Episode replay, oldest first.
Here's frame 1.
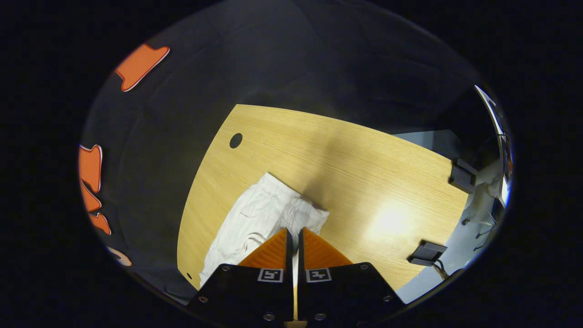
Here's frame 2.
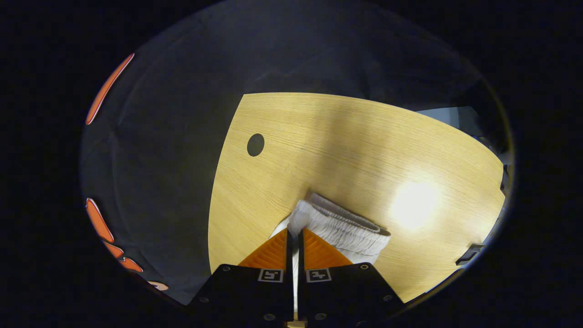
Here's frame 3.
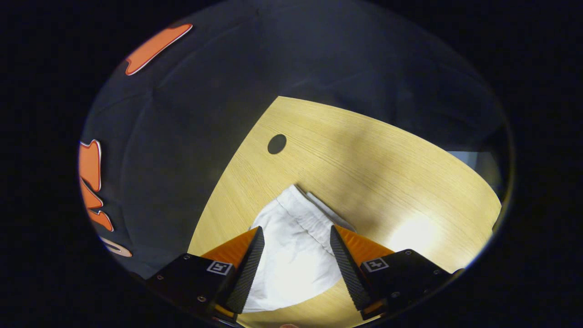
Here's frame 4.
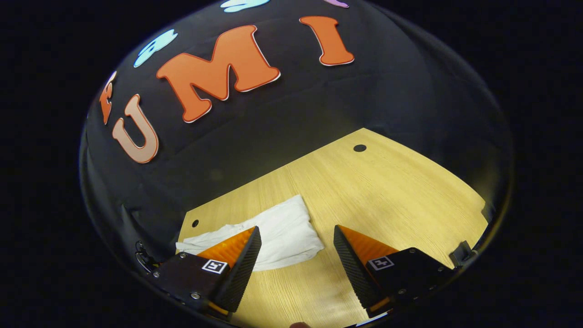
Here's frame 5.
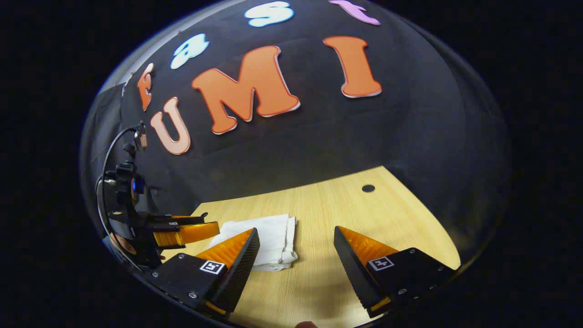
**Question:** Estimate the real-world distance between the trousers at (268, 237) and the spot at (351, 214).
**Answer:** It's about 27.1 cm.

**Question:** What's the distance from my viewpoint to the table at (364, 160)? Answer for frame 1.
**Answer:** Roughly 25.8 cm.

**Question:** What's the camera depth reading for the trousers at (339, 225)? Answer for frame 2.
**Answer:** Around 17.7 cm.

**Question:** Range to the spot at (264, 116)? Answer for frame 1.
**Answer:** The depth is 42.3 cm.

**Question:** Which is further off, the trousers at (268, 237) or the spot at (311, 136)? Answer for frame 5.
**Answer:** Farther: the spot at (311, 136)

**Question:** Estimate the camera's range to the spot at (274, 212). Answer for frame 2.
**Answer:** I'd say 27.9 cm.

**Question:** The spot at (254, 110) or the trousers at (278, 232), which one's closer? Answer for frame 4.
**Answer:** Closer: the trousers at (278, 232)

